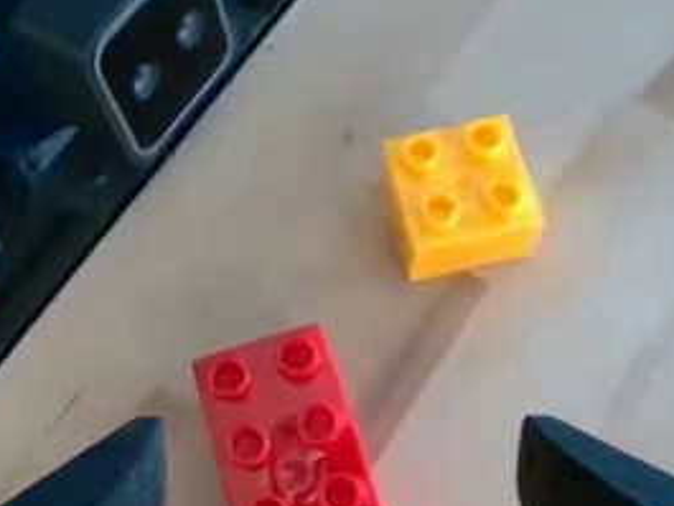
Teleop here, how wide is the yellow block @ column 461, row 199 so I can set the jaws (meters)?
~0.033 m.

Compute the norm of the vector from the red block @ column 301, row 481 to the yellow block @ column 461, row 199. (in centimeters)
~7.7 cm.

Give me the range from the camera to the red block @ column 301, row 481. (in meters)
~0.178 m.

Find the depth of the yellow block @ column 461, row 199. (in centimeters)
~19.9 cm.

